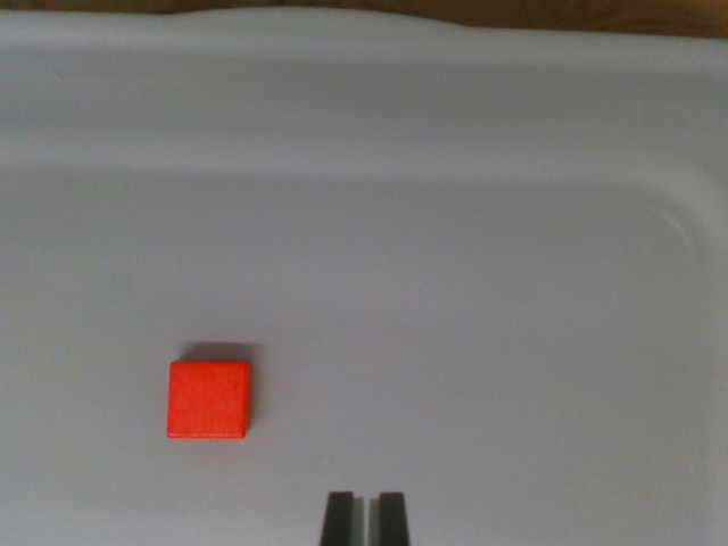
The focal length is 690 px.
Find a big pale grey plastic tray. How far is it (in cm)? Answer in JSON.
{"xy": [479, 286], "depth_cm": 43.6}
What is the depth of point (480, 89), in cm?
43.9
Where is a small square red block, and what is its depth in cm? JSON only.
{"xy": [208, 399], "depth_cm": 40.5}
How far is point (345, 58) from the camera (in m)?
0.43
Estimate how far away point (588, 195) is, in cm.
44.0
